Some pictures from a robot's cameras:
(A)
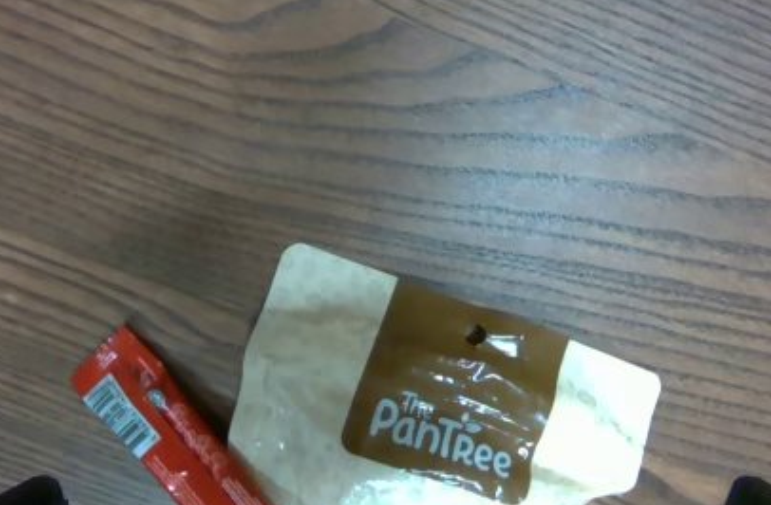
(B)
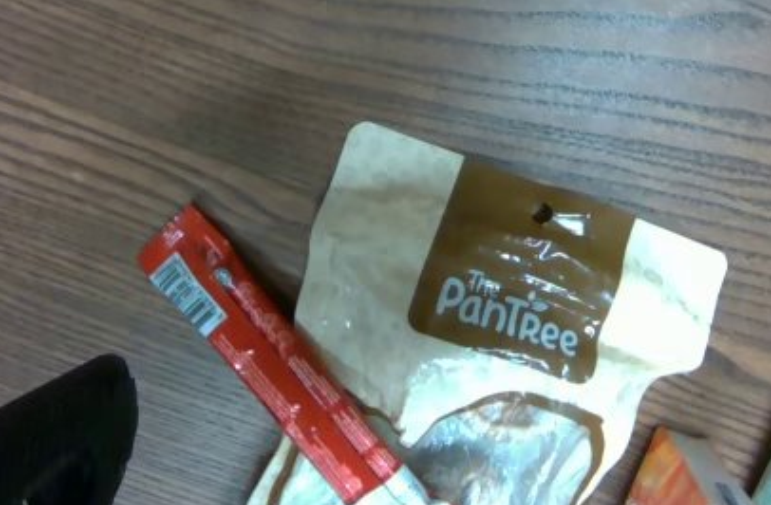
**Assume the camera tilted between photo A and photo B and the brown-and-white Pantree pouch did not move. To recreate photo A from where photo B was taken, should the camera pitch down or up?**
Up

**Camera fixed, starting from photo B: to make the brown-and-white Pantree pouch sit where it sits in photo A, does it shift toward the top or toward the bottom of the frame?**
Toward the bottom

